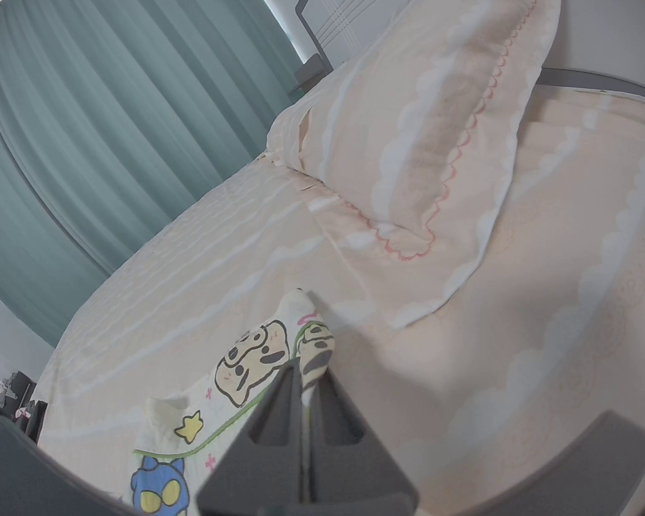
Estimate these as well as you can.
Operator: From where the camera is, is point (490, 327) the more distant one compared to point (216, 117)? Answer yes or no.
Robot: no
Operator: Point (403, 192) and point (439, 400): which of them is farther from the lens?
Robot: point (403, 192)
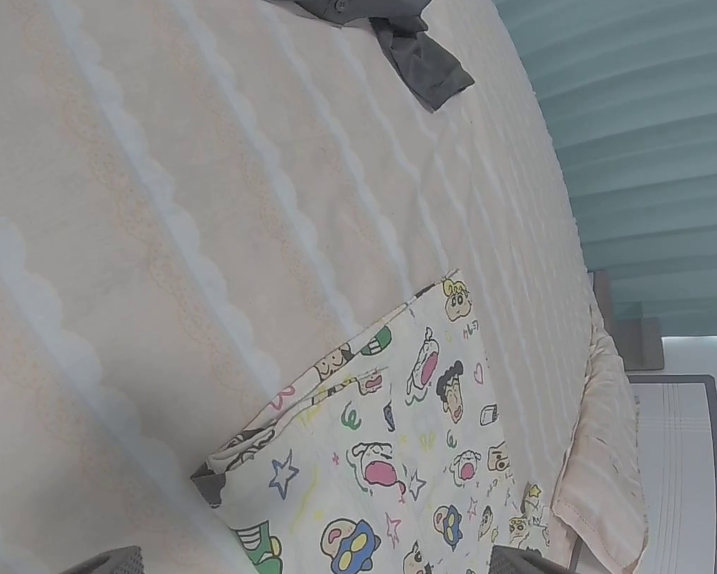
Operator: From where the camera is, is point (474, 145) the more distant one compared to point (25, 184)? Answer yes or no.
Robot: yes
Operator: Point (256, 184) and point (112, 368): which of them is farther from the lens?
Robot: point (256, 184)
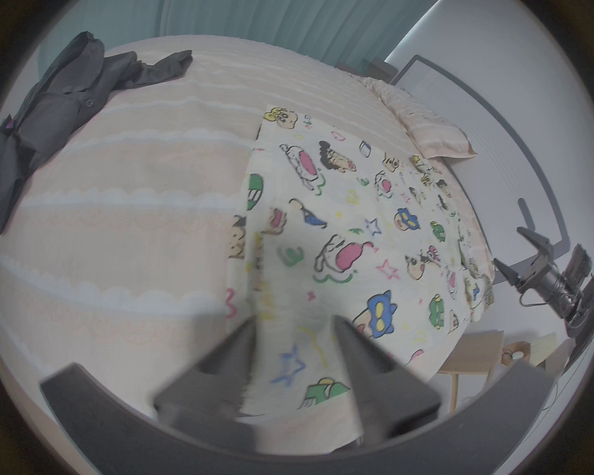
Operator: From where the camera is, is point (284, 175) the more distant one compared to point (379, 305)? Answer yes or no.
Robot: yes
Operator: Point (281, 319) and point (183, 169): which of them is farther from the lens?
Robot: point (183, 169)
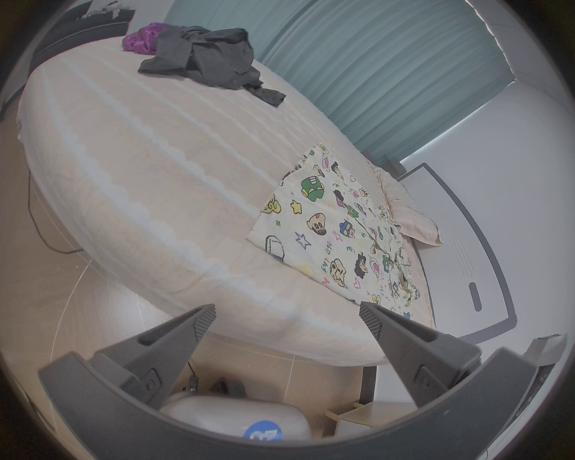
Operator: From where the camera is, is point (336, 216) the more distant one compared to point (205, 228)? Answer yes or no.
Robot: yes
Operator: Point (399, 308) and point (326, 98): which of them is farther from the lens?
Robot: point (326, 98)
